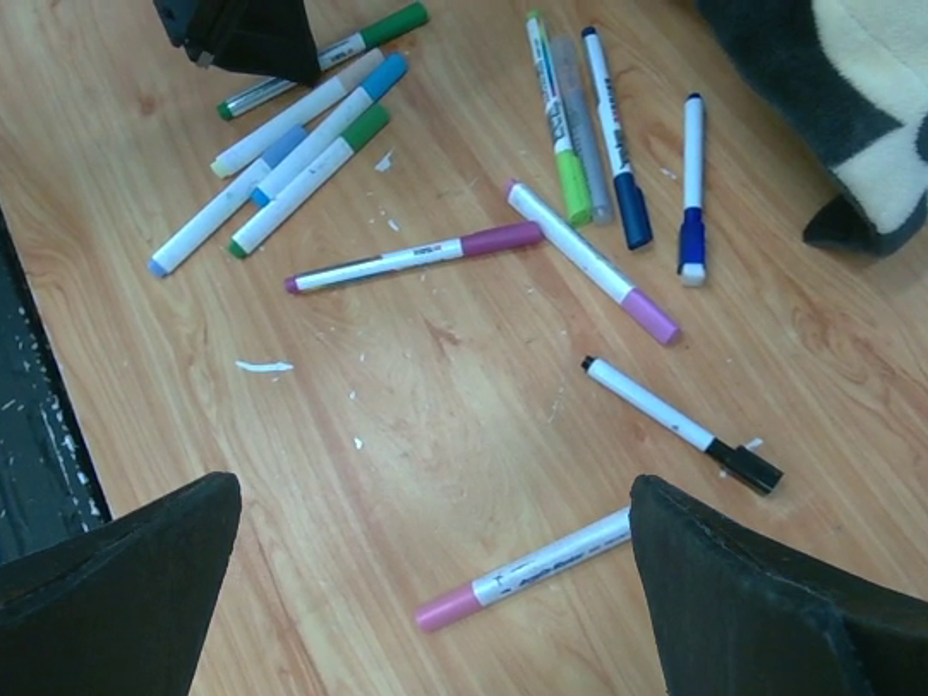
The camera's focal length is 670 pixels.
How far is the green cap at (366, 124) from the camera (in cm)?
41.0
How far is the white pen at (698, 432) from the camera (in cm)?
30.1
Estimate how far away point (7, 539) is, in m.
0.364
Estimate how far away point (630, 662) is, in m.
0.297
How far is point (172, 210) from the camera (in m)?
0.405
